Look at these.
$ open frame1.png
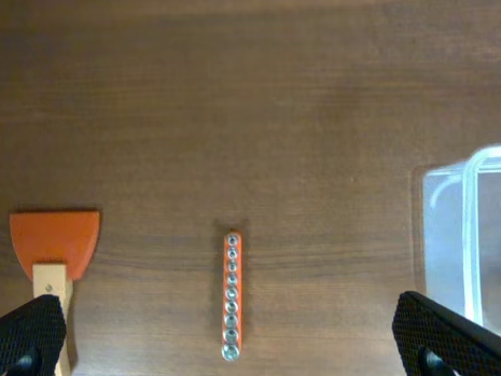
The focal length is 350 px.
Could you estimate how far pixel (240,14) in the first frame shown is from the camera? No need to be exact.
about 14 inches

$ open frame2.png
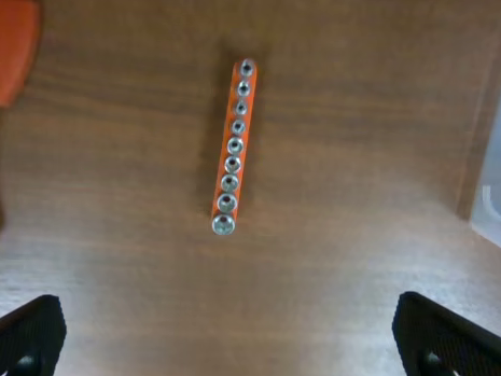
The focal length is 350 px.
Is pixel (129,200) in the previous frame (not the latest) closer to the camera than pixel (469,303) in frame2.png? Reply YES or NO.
NO

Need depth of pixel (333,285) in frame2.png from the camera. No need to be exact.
about 11 inches

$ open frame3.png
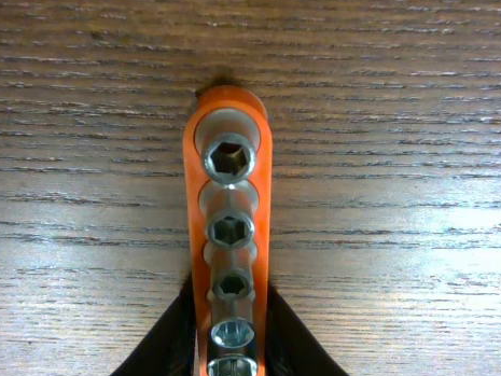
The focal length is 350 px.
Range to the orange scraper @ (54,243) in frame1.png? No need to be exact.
about 14 inches

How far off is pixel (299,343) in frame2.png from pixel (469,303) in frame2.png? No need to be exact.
about 6 inches

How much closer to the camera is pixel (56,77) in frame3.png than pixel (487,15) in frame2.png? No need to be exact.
7 inches

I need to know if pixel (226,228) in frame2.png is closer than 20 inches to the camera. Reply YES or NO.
YES

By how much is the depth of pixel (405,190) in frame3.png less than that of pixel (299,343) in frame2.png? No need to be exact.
9 inches

